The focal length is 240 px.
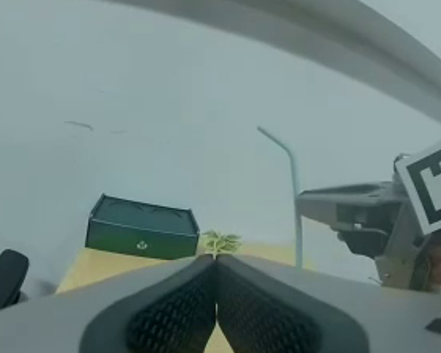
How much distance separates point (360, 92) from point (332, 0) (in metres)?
0.34

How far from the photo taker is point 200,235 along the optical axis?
0.58 meters

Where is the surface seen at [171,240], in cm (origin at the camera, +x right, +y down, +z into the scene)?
(-10.9, 14.3, 52.0)

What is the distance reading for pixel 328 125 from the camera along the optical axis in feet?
2.43

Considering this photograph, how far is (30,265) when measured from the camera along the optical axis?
58.1 cm

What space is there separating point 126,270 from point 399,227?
1.502ft

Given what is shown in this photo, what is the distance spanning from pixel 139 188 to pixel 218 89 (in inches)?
13.62

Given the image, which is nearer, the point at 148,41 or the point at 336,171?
the point at 148,41

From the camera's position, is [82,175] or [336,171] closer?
[82,175]

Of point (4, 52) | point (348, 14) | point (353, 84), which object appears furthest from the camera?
point (353, 84)

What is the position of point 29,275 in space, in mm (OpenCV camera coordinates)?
(-572, 319, 585)

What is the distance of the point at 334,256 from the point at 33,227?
102.0cm

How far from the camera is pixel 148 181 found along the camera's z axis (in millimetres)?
623

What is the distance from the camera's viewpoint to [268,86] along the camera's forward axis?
2.156ft

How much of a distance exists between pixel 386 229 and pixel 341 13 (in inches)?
28.13

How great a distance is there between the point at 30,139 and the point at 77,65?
23.5 cm

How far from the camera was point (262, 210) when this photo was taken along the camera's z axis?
28.92 inches

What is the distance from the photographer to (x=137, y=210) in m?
0.58

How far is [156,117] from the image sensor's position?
0.59 meters

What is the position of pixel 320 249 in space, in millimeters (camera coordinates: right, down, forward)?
(366, 274, 841)

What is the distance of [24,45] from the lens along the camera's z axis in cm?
45.3

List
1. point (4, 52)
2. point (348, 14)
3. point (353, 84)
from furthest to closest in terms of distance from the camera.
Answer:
point (353, 84)
point (348, 14)
point (4, 52)
